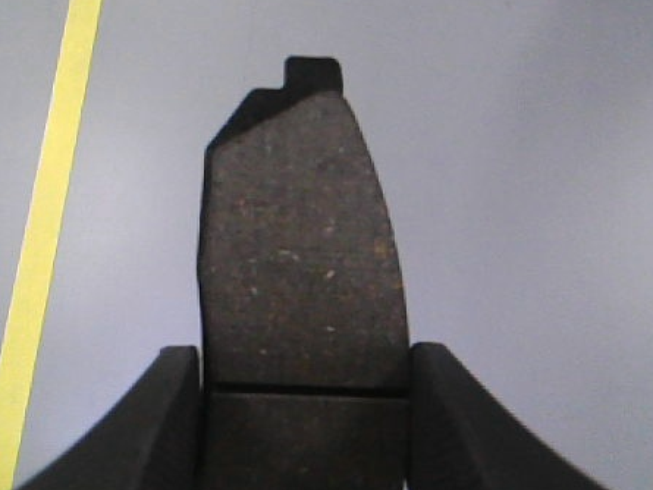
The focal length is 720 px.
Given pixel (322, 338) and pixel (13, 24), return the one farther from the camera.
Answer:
pixel (13, 24)
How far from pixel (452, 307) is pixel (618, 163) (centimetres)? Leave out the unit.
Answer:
33.3
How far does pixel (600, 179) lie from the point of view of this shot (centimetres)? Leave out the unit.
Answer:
110.2
